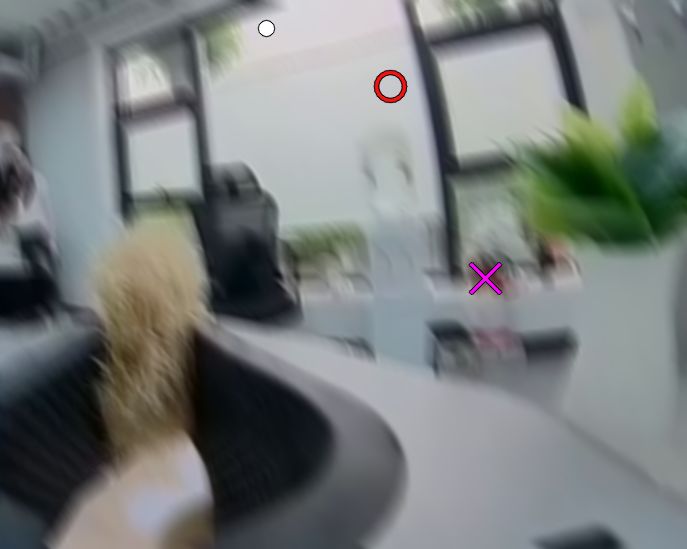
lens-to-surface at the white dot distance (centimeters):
247
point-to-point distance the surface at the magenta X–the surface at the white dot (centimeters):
226
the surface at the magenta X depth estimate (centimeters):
238
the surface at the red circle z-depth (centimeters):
249
